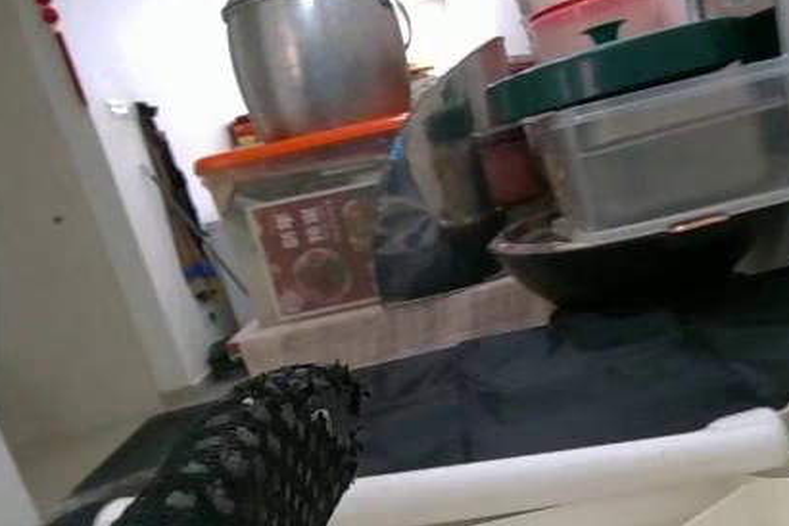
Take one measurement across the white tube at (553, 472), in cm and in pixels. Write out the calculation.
True size ≈ 2.8 cm
Opposite edges: (550, 453), (559, 504)
Apparent size = sqrt((559 - 550)^2 + (504 - 453)^2) = 52 px
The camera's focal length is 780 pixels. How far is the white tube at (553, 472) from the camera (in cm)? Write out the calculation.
Depth = focal length * true size / apparent size = 780 * 2.8 / 52 = 42.0 cm
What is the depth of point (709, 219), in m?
0.793
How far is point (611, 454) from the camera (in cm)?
42.5
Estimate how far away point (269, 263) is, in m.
1.226
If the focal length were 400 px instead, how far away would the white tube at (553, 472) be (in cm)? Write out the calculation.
Depth = focal length * true size / apparent size = 400 * 2.8 / 52 = 21.5 cm
